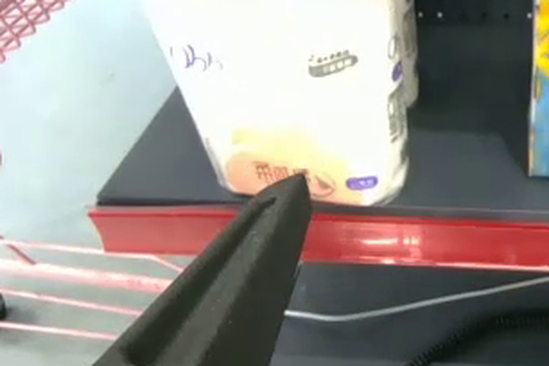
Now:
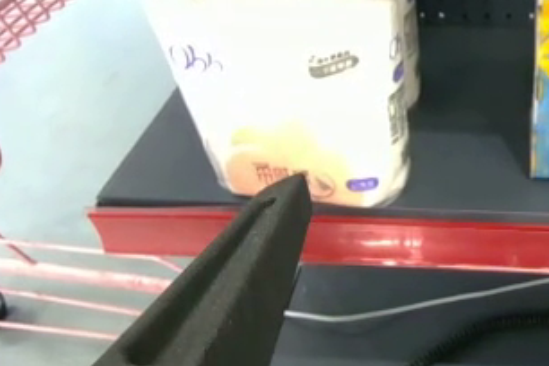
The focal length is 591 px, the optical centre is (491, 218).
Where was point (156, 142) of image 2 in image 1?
[156, 141]
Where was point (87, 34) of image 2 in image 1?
[85, 35]
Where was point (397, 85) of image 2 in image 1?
[396, 84]
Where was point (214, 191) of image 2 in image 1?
[214, 190]
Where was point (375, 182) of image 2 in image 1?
[375, 180]
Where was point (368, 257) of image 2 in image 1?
[368, 255]
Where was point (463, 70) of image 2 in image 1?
[462, 70]
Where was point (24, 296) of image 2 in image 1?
[23, 297]
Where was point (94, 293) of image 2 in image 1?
[93, 293]
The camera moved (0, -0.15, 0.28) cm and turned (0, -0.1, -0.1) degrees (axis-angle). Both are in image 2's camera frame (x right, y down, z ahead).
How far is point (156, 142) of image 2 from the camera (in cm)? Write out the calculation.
Same point in image 1: (156, 141)
Lens distortion: small
With the camera's turn undone = (156, 141) rotated by (0, 0.1, 0.1) degrees = (157, 140)
Disparity in y = 140 - 142 = -2 px, too small to triangulate
Depth ≈ 53.0 cm
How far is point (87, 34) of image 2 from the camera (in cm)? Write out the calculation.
Same point in image 1: (85, 35)
Lens distortion: too large to triangulate
Depth ≈ 151.3 cm
